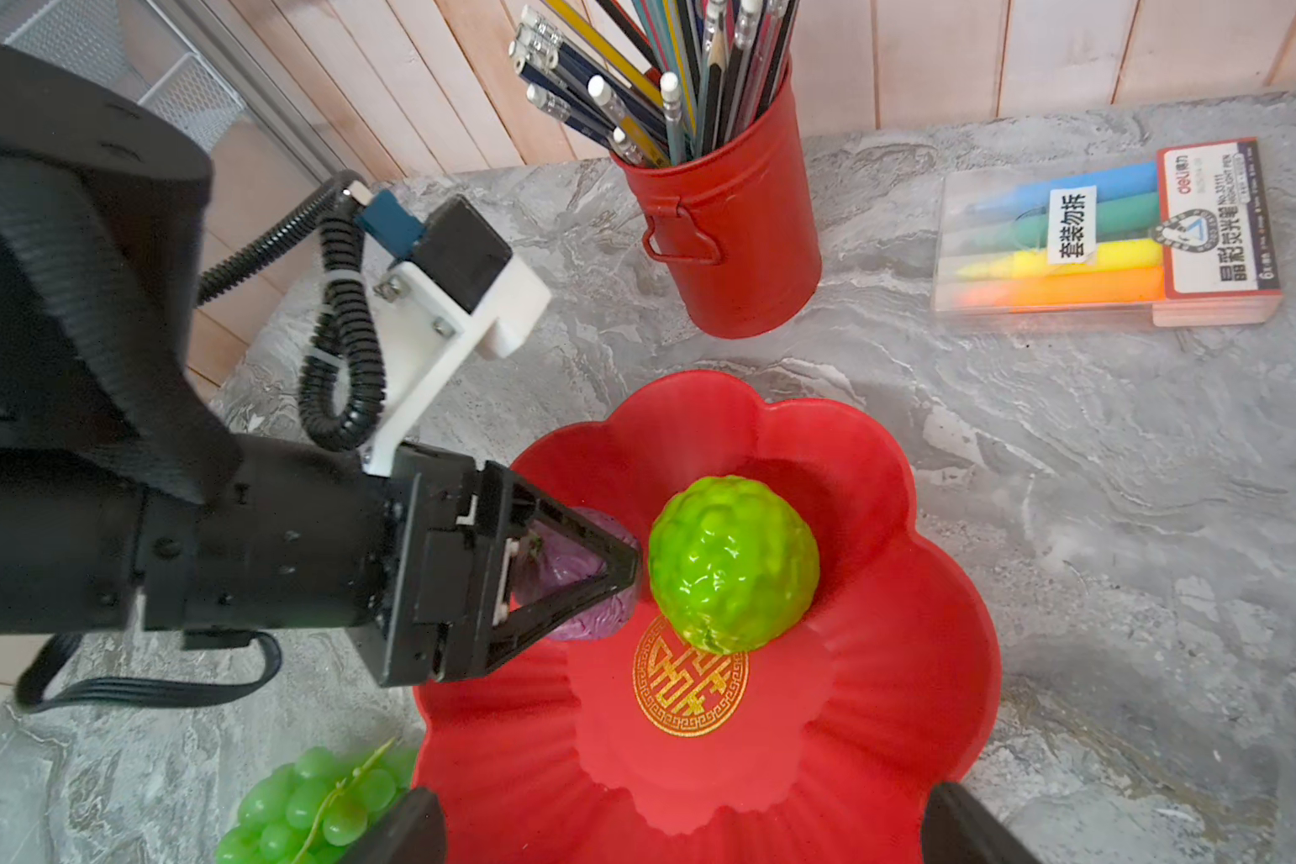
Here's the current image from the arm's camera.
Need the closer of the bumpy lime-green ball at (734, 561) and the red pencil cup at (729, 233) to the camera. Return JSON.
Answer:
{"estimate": "bumpy lime-green ball"}
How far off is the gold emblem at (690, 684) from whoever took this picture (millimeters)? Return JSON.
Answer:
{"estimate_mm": 272}
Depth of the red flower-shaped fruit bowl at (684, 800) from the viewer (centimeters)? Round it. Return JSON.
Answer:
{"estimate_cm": 25}
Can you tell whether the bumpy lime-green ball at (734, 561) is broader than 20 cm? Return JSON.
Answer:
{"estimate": false}
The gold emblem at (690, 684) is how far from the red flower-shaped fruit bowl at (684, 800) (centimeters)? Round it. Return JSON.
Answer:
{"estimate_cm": 5}
